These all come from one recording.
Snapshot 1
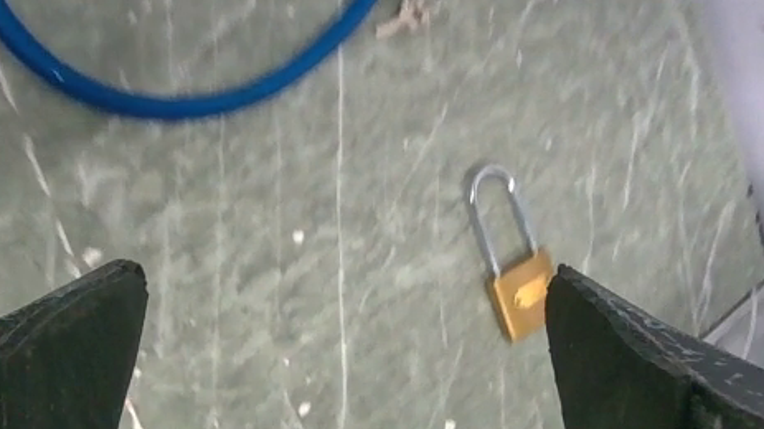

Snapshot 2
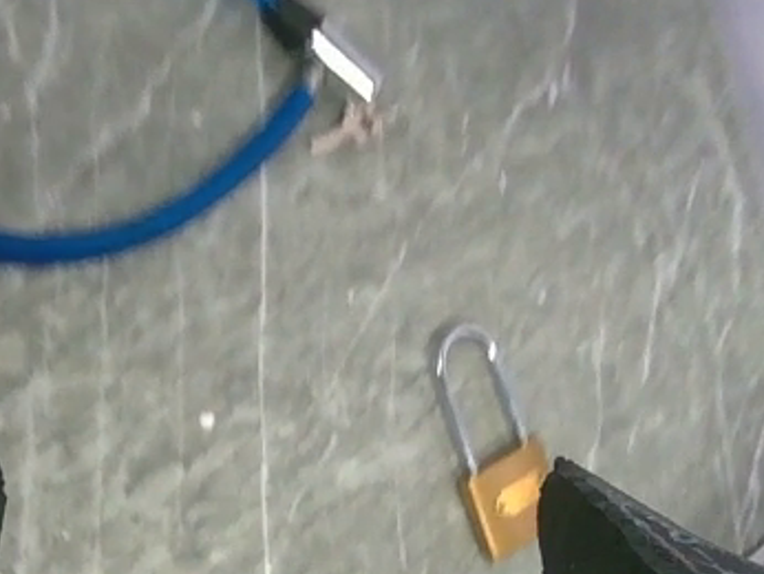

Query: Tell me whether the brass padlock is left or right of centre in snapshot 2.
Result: Right.
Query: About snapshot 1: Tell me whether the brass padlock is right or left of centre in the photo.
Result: Right.
